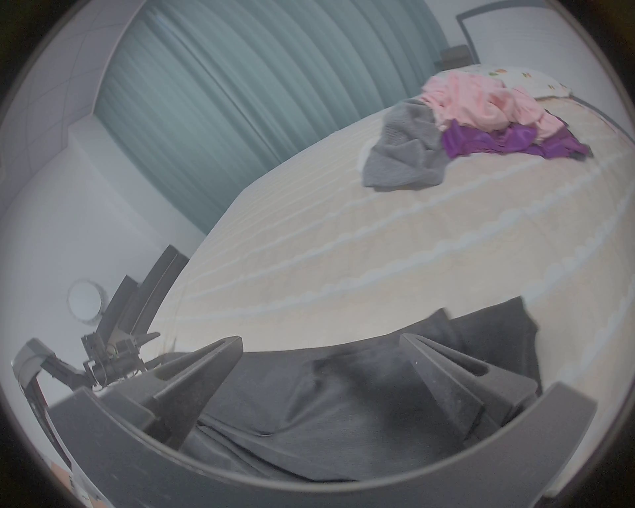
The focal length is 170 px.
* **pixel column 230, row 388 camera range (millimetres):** 161
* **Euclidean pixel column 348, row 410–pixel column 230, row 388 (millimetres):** 150
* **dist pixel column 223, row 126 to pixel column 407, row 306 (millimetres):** 1810
